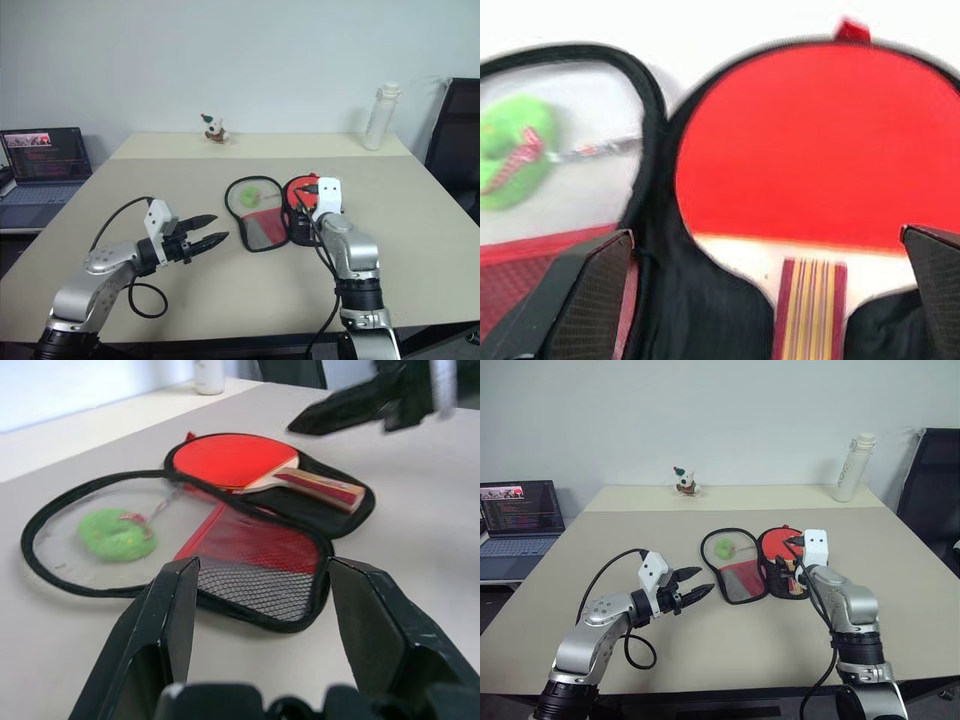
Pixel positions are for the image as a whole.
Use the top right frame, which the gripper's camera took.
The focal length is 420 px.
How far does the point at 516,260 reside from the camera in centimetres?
20.1

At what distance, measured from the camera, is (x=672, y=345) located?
174 millimetres

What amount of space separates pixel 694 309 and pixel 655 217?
0.052 meters

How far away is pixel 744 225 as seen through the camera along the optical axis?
0.200 meters

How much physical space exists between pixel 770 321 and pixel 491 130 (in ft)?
0.727

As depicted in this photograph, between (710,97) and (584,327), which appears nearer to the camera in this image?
(584,327)

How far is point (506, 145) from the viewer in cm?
26.5

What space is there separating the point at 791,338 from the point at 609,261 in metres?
0.106

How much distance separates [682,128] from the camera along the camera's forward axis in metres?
0.241

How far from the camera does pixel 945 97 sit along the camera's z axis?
0.740 feet

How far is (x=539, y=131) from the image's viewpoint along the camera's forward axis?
0.883 ft

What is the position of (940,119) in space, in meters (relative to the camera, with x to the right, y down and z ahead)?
(0.115, -0.031, 0.216)

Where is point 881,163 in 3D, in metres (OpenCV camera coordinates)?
(0.080, -0.008, 0.205)

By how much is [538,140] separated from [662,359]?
16.5cm

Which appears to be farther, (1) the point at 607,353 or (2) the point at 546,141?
(2) the point at 546,141

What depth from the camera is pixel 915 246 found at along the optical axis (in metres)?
0.098

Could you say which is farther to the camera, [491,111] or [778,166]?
[491,111]
